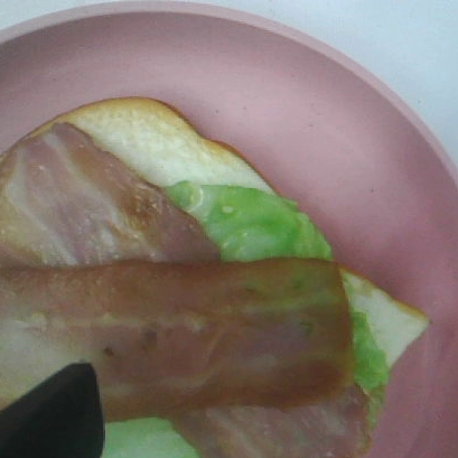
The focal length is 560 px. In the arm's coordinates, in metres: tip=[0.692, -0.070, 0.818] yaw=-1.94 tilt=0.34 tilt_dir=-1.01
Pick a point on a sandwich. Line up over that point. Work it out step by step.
Sandwich: pixel (114, 215)
Where the gripper would land: (263, 337)
Offset right in the picture ≈ -0.042 m
Offset up in the picture ≈ 0.036 m
Picture right, in the arm's axes = (cos(yaw), sin(yaw)) = (cos(-1.94), sin(-1.94)) = (-0.361, -0.933)
Picture up, in the arm's axes = (-sin(yaw), cos(yaw)) = (0.933, -0.361)
Move = offset right × picture right + offset up × picture up = -0.042 × (-0.361, -0.933) + 0.036 × (0.933, -0.361) = (0.049, 0.026) m
New position = tip + move = (0.692, -0.070) + (0.049, 0.026) = (0.741, -0.044) m
Distance to move = √(0.049² + 0.026²) = 0.055 m
Lined up before the move (within 0.02 m)? 0.055 ≥ 0.02, so no
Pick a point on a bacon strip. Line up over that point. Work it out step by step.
Bacon strip: pixel (177, 336)
Where the gripper would land: (263, 337)
Offset right in the picture ≈ -0.025 m
Offset up in the picture ≈ 0.002 m
Picture right, in the arm's axes = (cos(yaw), sin(yaw)) = (cos(-1.94), sin(-1.94)) = (-0.361, -0.933)
Picture up, in the arm's axes = (-sin(yaw), cos(yaw)) = (0.933, -0.361)
Move = offset right × picture right + offset up × picture up = -0.025 × (-0.361, -0.933) + 0.002 × (0.933, -0.361) = (0.011, 0.023) m
New position = tip + move = (0.692, -0.070) + (0.011, 0.023) = (0.703, -0.047) m
Distance to move = √(0.011² + 0.023²) = 0.025 m
Lined up before the move (within 0.02 m)? 0.025 ≥ 0.02, so no
